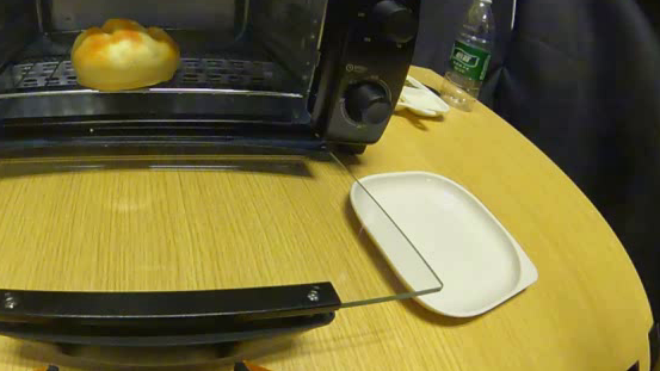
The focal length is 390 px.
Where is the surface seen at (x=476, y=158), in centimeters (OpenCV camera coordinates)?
(18.3, -3.8, 43.7)

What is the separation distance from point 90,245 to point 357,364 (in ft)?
0.534

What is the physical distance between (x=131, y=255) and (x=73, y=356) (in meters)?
0.077

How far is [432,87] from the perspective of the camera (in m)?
0.622

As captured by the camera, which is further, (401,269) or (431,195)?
(431,195)

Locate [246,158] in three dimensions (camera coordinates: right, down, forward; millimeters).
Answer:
(-63, -24, 286)

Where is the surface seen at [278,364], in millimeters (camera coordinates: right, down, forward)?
(-17, 93, 160)

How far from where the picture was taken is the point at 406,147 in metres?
0.390

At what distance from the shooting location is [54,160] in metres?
0.219

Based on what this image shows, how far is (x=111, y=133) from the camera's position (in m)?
0.222

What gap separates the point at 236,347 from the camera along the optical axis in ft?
0.469

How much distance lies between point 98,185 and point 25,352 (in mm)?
136

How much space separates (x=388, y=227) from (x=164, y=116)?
17.7 cm

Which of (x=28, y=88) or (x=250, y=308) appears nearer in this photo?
(x=250, y=308)

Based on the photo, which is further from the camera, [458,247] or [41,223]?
[458,247]

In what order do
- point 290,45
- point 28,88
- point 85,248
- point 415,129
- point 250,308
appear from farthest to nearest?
1. point 415,129
2. point 290,45
3. point 28,88
4. point 85,248
5. point 250,308

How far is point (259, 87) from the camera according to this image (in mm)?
280

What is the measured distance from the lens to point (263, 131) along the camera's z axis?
0.876 ft

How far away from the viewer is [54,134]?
200 mm

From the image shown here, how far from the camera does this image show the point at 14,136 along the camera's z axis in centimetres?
18.6

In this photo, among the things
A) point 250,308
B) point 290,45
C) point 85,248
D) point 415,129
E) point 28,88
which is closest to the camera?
point 250,308

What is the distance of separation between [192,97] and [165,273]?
0.142 m

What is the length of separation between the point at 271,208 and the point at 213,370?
128mm
